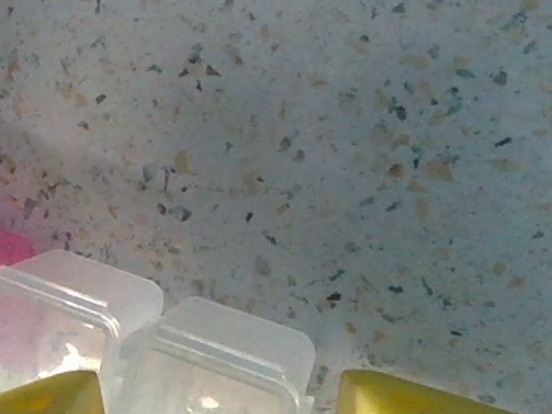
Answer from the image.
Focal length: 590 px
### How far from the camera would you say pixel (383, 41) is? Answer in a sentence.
The depth of pixel (383, 41) is 10 cm.

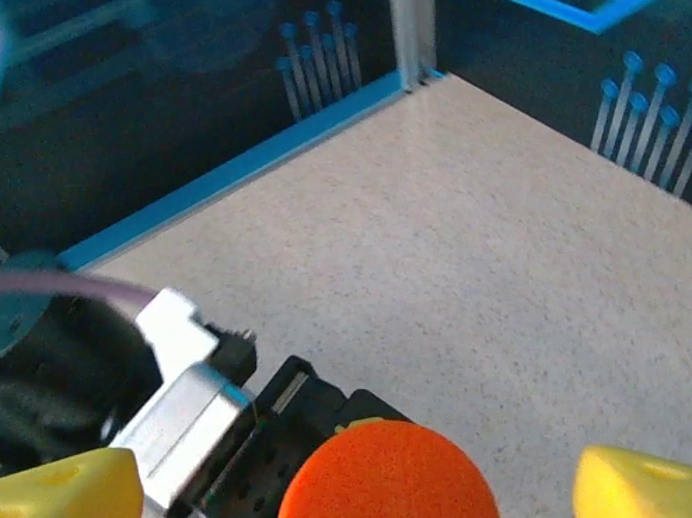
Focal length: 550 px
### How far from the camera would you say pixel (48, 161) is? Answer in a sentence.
The depth of pixel (48, 161) is 64 cm.

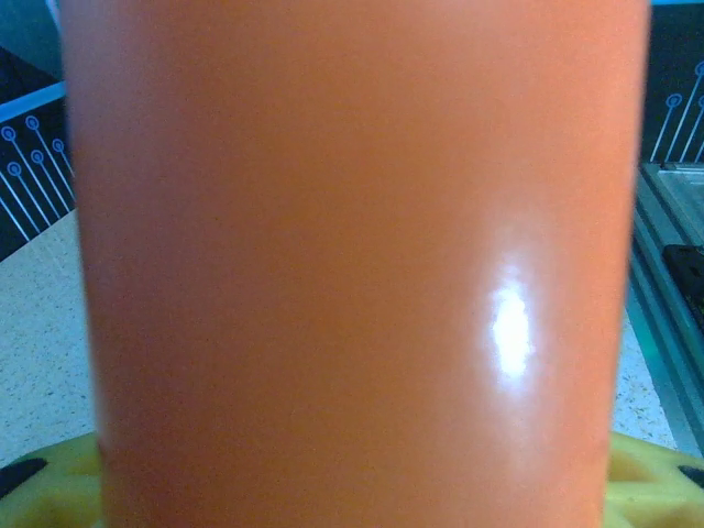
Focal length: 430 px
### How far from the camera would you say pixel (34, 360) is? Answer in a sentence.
The depth of pixel (34, 360) is 39 cm.

